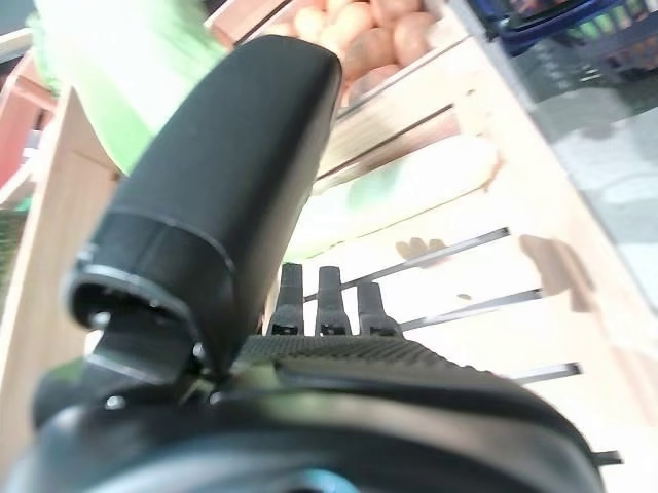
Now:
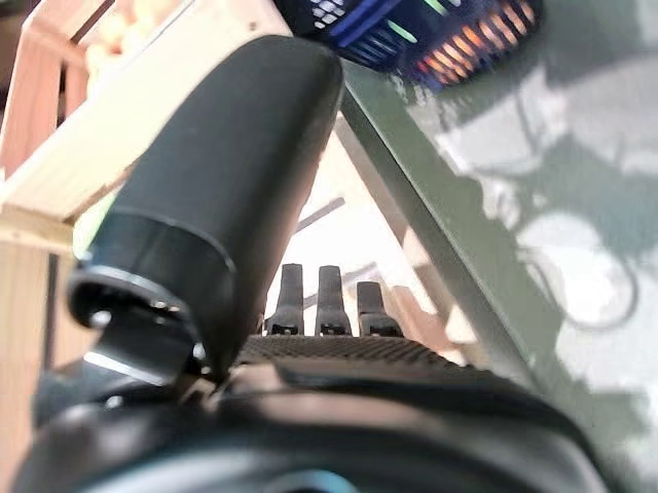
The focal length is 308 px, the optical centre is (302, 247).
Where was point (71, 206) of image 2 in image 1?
hidden
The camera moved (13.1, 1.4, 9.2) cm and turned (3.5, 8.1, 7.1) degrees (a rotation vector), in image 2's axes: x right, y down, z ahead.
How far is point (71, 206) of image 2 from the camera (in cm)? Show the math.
Match in image 1: hidden, so can't triangulate
Depth by eye: about 36.0 cm
